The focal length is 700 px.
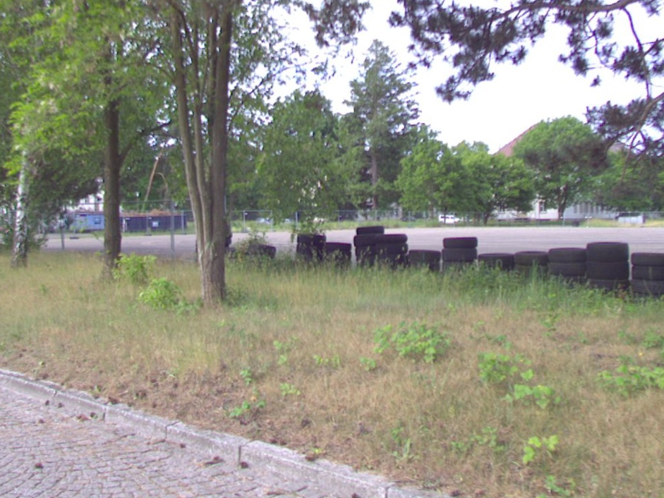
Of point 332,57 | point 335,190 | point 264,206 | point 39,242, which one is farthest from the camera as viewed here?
point 39,242

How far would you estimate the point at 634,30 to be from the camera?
320 inches

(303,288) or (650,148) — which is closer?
(650,148)

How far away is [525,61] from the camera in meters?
9.92

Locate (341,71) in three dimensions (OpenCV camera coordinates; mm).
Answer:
(124, -2318, 9365)

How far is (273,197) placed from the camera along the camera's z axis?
13335 mm

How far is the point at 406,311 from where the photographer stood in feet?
29.5

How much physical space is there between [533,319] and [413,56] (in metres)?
4.39

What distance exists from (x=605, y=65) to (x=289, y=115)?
15.6 feet

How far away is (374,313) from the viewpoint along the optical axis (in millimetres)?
8850

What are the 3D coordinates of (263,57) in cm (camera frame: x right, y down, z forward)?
(-93, -254, 943)

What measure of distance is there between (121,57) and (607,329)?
6565 mm

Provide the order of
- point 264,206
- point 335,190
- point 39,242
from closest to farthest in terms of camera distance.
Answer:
1. point 264,206
2. point 335,190
3. point 39,242

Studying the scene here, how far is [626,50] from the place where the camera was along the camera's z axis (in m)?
8.74

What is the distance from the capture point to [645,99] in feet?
29.5

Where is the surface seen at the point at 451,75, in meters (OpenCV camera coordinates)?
(1.73, -2.44, 10.09)

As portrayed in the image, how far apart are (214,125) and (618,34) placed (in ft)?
18.1

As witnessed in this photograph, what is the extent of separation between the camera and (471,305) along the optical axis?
9832mm

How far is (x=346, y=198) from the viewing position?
14.1 metres

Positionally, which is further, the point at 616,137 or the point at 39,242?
the point at 39,242

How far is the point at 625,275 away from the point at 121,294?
7.85 metres

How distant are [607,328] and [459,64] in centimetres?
398

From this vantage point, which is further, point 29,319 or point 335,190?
point 335,190
